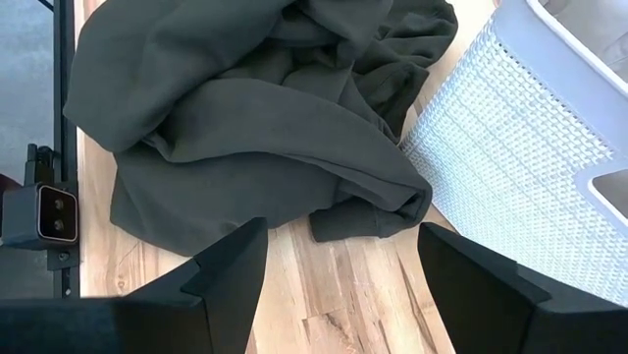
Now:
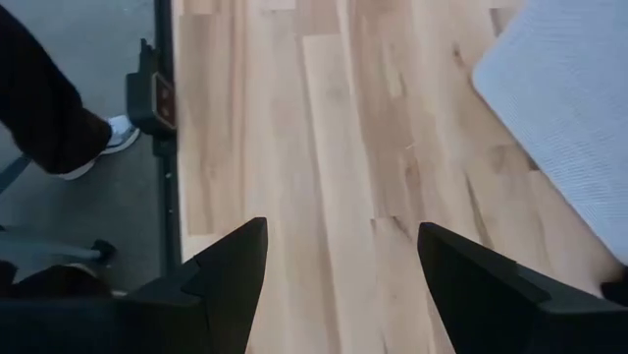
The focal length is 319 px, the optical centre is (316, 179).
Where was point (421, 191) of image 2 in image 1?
[353, 281]
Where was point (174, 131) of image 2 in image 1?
[75, 243]
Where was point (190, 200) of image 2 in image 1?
hidden
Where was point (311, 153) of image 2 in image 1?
hidden
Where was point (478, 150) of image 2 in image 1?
[408, 230]
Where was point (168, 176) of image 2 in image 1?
[68, 292]
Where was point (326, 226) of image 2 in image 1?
[253, 333]
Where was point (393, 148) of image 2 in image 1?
[322, 237]
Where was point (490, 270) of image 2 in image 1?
on the gripper
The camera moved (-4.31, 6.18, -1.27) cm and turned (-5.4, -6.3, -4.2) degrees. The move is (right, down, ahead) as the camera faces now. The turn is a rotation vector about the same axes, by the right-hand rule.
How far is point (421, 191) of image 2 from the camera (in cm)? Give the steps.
Match in image 1: (353, 281)
Lens distortion: small
Corrected for the turn = (353, 281) rotated by (5.4, 6.3, 4.2) degrees = (381, 254)
Parallax in y = 254 - 191 = 63 px
Pixels from centre = 254 - 179 = 75 px
Depth = (focal length × move down - pixels from centre × move ahead) / parallax = (319 × 6.18 - 75 × (-1.27)) / 63 = (1971.42 - (-95.25)) / 63 = 2066.67 / 63 = 32.8 cm
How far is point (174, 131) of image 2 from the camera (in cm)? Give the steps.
Match in image 1: (75, 243)
Lens distortion: small
Corrected for the turn = (75, 243) rotated by (5.4, 6.3, 4.2) degrees = (126, 194)
Parallax in y = 194 - 131 = 63 px
Pixels from centre = 194 - 179 = 15 px
Depth = (focal length × move down - pixels from centre × move ahead) / parallax = (319 × 6.18 - 15 × (-1.27)) / 63 = (1971.42 - (-19.05)) / 63 = 1990.47 / 63 = 31.6 cm
